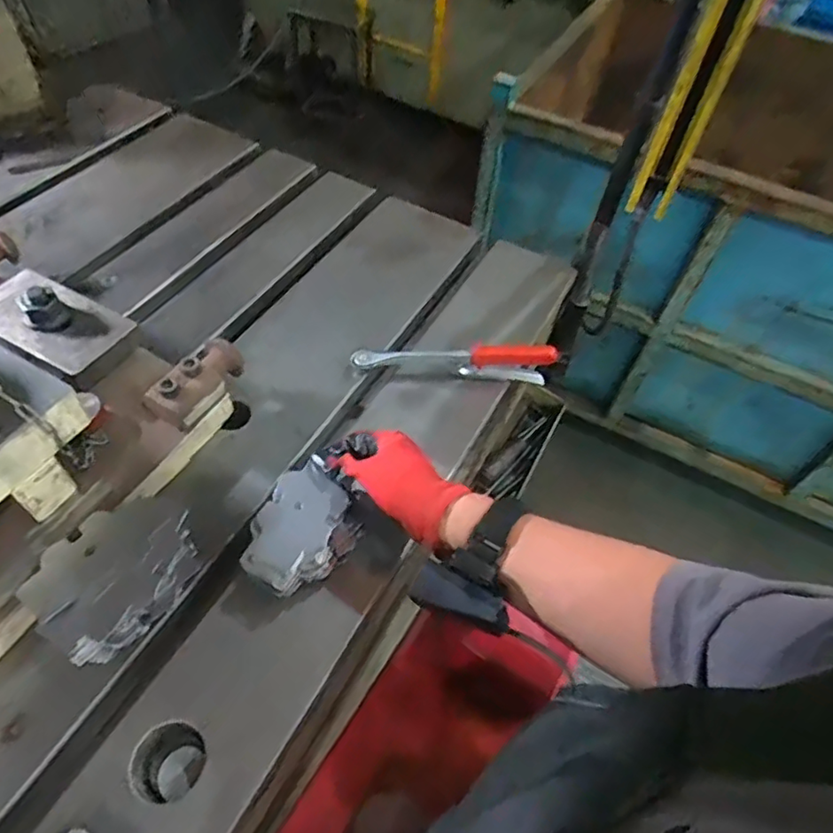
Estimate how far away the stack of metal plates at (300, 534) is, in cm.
51.0
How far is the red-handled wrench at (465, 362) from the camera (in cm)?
64.4
